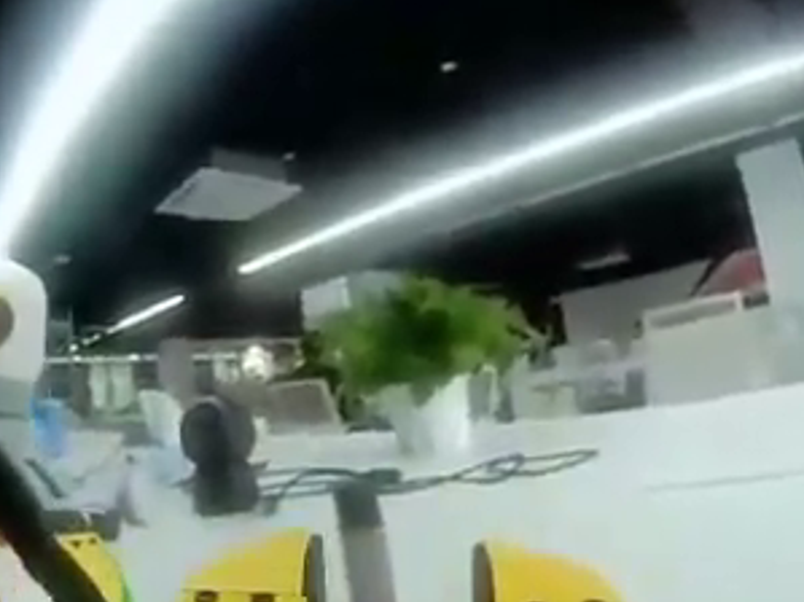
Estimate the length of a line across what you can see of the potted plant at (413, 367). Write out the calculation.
Real size ≈ 27.9 cm
Edge pixels: (372, 407), (489, 296)
Size in pixels = √((489 − 372)² + (407 − 296)²) = 161 px
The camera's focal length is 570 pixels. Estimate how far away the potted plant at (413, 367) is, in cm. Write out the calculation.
Distance = focal length × real size ÷ size in pixels = 570 × 27.9 ÷ 161 = 98.8 cm
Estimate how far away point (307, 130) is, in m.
3.544
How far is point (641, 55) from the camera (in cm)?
313.6
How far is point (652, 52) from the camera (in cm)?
311.3
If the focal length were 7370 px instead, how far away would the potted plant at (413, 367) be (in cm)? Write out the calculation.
Distance = focal length × real size ÷ size in pixels = 7370 × 27.9 ÷ 161 = 1277.2 cm
